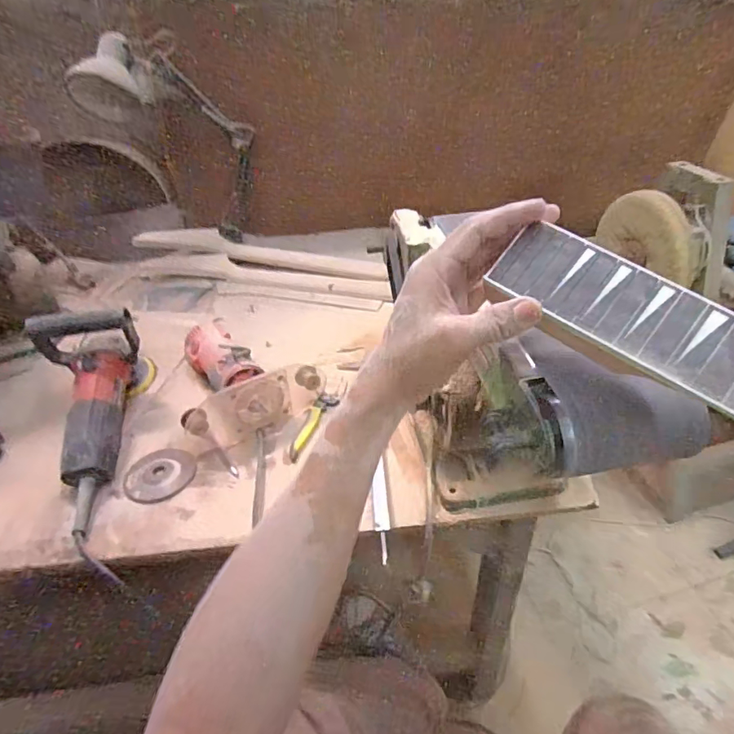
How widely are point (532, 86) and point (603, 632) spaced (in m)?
1.294

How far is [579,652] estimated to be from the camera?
116.8 cm

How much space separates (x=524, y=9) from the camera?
3.400 ft

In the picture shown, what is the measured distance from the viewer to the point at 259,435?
0.709 meters

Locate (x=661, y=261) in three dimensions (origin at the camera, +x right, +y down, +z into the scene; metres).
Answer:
(0.549, -0.196, 0.913)

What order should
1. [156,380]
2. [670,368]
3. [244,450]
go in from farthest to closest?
[156,380], [244,450], [670,368]

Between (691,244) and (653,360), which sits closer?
(653,360)

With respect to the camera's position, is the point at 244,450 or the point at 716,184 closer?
the point at 244,450

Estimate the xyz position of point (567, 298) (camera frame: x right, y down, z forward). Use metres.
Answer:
(0.126, -0.043, 0.310)

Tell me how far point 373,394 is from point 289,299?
700mm

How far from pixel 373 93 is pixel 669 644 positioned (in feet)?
4.593

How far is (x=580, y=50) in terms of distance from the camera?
3.593ft

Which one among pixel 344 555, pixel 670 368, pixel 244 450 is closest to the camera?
pixel 670 368

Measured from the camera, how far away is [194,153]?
1.078 m

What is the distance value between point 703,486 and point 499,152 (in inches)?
40.98

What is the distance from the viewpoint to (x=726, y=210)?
3.272 feet

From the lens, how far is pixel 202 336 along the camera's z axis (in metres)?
0.789

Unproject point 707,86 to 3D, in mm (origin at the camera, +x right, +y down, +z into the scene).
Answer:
(779, -640, 1119)

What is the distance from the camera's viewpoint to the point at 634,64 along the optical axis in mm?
1108

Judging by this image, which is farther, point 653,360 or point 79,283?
point 79,283

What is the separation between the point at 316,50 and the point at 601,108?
0.676m

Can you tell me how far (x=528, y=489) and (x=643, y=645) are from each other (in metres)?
0.858

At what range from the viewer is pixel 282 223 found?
119.9 cm
